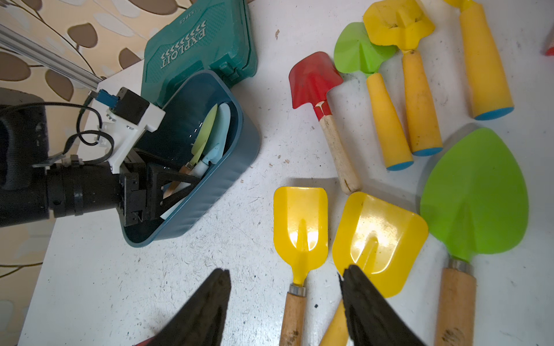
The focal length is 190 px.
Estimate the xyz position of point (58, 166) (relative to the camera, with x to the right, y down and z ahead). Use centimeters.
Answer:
(-24.5, -0.2, 21.3)

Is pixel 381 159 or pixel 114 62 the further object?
pixel 114 62

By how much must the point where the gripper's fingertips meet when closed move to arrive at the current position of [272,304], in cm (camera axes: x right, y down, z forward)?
(-1.1, 10.0, 13.6)

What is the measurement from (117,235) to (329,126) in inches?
18.21

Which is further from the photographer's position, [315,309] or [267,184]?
[267,184]

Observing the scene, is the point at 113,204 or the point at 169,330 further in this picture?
the point at 113,204

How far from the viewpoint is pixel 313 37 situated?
302mm

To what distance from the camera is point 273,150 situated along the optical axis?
0.282 meters

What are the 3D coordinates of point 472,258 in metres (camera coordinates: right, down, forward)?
(0.166, 0.073, 0.168)

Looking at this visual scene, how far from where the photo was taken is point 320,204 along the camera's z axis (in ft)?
0.703

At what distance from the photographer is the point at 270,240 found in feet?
0.828

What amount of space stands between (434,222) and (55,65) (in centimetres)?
97.5

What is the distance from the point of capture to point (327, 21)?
29.8cm

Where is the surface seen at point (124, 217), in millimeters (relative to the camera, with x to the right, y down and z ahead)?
(-196, 57, 242)

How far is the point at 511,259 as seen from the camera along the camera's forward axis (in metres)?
0.160

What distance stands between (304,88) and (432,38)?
0.156 metres

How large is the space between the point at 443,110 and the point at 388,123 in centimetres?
6.1

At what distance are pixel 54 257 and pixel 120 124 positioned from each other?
53.5 centimetres

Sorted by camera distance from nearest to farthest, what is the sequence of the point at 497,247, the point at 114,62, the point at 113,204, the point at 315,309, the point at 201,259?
the point at 497,247 < the point at 315,309 < the point at 113,204 < the point at 201,259 < the point at 114,62

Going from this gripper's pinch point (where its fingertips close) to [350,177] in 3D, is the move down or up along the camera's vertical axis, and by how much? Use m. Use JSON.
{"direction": "up", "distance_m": 0.042}

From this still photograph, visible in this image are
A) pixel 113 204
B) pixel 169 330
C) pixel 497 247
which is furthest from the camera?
pixel 113 204

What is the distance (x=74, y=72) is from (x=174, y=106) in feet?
1.983

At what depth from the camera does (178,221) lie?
0.257m

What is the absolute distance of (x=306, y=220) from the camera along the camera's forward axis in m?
0.219

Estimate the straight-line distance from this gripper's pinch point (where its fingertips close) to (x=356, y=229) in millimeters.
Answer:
129

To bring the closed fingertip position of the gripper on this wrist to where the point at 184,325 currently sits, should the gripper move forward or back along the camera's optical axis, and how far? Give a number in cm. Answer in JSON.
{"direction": "back", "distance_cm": 3.5}

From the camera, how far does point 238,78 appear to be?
339 mm
